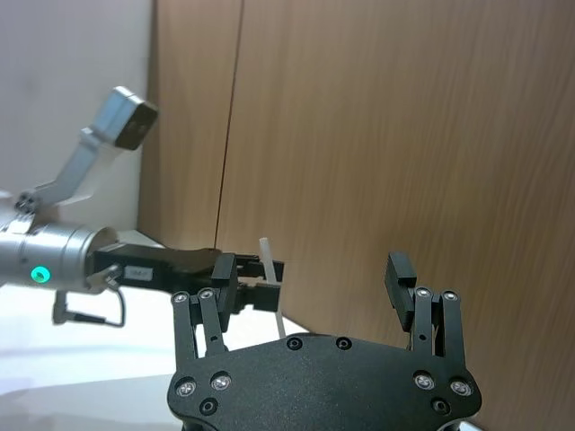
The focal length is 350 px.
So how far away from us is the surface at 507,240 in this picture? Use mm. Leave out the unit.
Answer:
391
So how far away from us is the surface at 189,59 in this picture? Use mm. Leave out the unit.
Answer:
946
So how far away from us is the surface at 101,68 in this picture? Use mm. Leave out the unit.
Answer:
1064
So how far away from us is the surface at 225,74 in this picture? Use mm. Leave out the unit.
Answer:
826
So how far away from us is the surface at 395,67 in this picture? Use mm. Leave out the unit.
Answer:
488
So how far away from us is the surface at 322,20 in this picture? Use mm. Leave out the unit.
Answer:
586
